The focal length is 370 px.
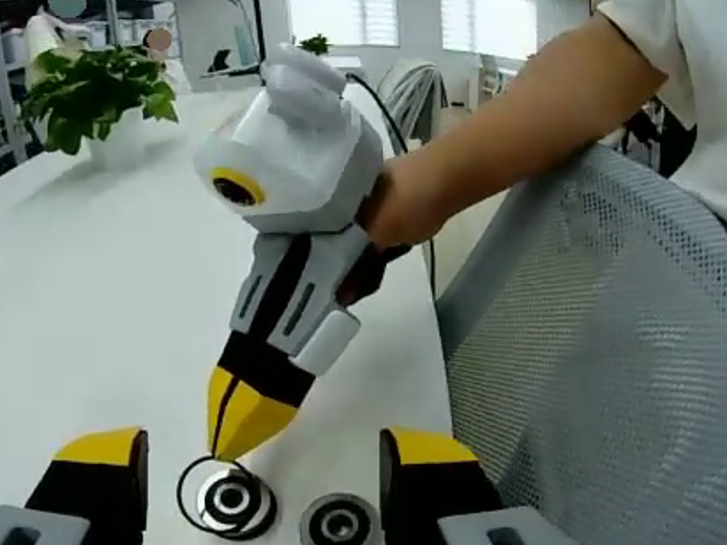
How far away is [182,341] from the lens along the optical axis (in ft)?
0.940

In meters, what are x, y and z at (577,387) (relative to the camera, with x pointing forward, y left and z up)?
(0.197, -0.136, -0.069)

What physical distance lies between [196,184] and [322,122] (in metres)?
0.505

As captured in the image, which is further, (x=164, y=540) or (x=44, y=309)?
(x=44, y=309)

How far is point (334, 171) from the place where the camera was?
15.5cm

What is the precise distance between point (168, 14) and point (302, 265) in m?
5.074

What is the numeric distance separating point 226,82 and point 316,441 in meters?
2.025

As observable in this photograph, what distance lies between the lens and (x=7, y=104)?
4.447 ft

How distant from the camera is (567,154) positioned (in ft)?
0.789

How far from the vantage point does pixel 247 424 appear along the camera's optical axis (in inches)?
6.24

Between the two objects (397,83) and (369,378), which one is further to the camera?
(397,83)

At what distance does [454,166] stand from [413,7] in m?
5.844

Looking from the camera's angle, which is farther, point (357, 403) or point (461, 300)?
point (461, 300)

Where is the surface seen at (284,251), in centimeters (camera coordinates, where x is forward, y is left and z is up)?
(19.6, 4.2, 1.1)

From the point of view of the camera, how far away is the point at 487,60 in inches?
183.23

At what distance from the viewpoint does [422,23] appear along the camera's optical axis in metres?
4.682

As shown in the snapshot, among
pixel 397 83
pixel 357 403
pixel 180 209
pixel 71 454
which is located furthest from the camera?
pixel 397 83

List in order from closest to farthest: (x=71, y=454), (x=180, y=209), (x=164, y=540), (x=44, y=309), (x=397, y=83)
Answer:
(x=71, y=454), (x=164, y=540), (x=44, y=309), (x=180, y=209), (x=397, y=83)

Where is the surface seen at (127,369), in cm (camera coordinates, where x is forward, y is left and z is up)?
(25.2, 18.7, -8.2)

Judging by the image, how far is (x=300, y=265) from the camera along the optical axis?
196 mm

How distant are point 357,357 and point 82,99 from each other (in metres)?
0.738

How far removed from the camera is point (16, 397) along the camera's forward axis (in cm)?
20.1

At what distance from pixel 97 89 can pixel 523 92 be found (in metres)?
0.757
